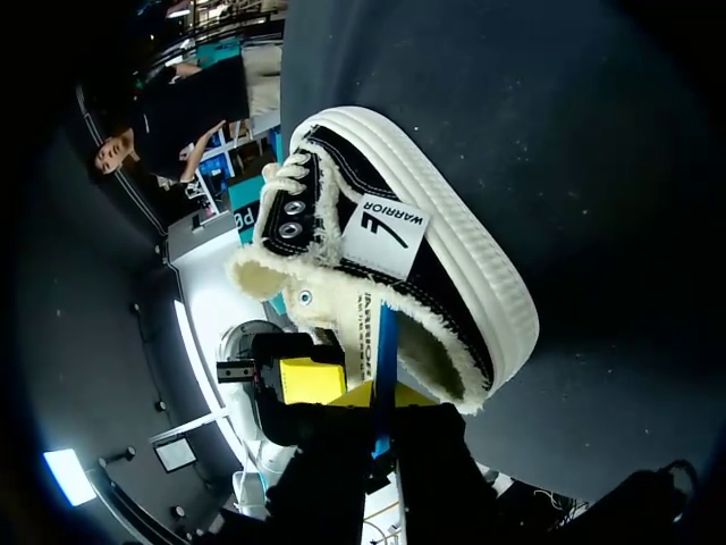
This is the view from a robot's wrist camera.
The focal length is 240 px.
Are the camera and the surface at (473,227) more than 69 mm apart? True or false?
true

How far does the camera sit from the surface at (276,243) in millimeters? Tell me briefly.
Looks like 99 mm.

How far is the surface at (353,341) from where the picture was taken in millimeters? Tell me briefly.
Approximately 133 mm.

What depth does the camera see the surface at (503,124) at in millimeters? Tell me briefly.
73 mm or so.

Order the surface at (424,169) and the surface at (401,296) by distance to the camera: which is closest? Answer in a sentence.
It looks like the surface at (401,296) is nearer.

